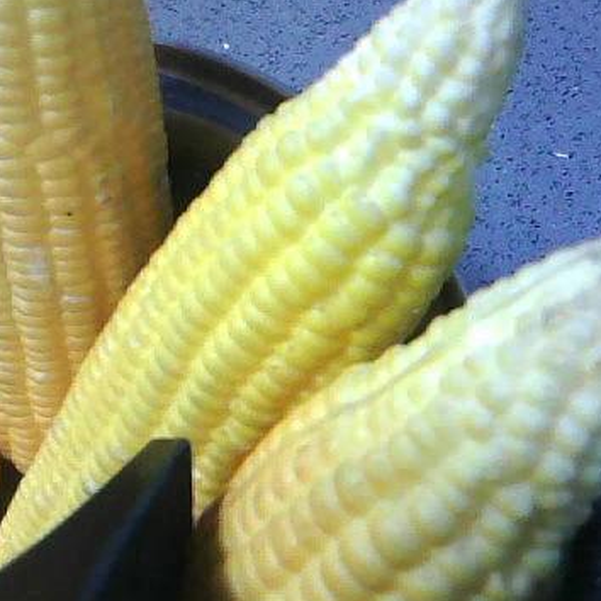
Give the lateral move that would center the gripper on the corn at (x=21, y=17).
Left 5.6 cm.
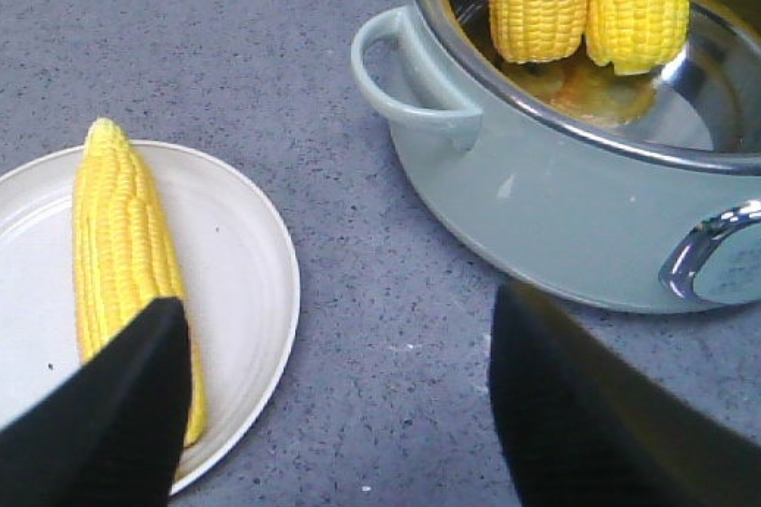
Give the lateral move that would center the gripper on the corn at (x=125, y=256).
Left 9.7 cm.
